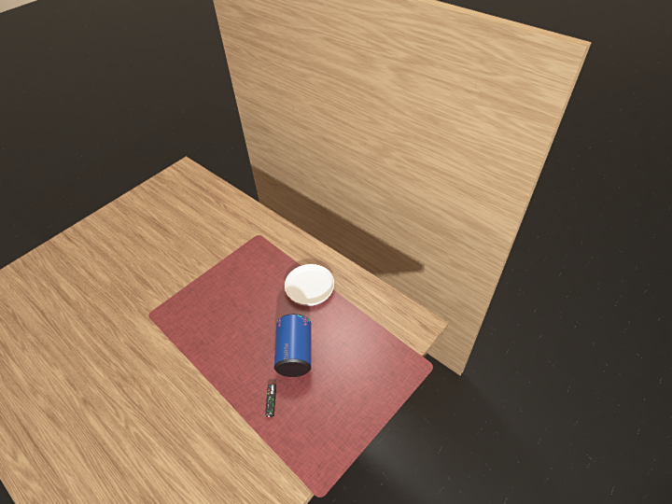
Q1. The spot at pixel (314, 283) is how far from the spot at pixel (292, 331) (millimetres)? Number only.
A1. 190

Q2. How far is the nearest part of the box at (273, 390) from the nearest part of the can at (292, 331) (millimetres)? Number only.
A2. 20

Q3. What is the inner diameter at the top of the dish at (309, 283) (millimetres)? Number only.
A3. 114

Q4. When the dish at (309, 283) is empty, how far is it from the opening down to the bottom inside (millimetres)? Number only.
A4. 15

